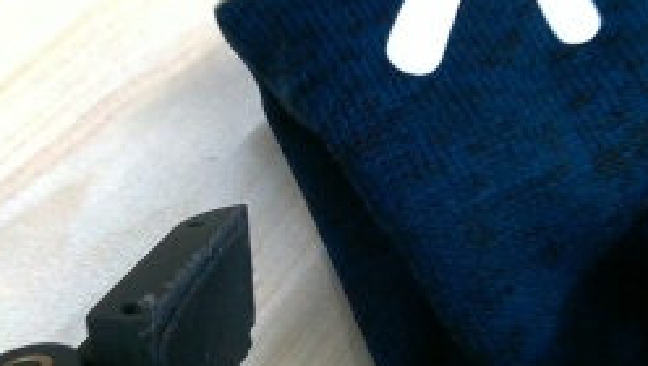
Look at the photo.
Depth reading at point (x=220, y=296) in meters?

Roughly 0.086 m.

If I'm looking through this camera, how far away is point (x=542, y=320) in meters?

Around 0.087 m.

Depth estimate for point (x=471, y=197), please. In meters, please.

Somewhere near 0.086 m.

